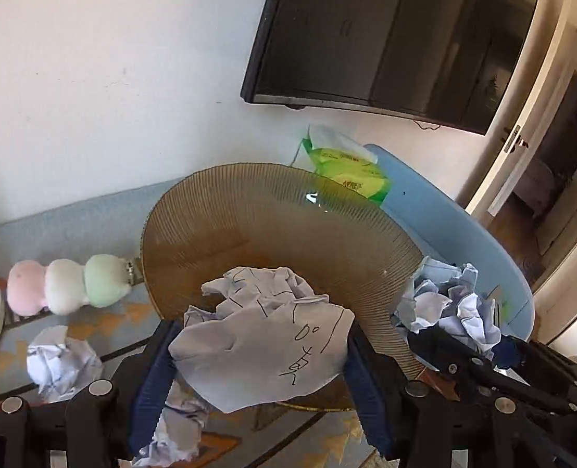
Of the two, the spot at pixel <183, 450> and the spot at pixel <57, 184>, the one nearest the camera is the spot at pixel <183, 450>.
Of the two, the spot at pixel <24, 239> and the spot at pixel <101, 27>, the one nearest the camera is the spot at pixel <101, 27>.
Of the two, the spot at pixel <490, 175> and the spot at pixel <518, 238>, the one nearest the camera is the spot at pixel <490, 175>.
Measured in 3D, the distance from the spot at pixel <518, 238> to the spot at pixel <490, 175> is 225.1 cm.
The camera is separated from the spot at pixel <171, 430> by 14.6 cm.
The spot at pixel <57, 184> lies at a distance from the spot at pixel <183, 450> of about 29.0 cm.
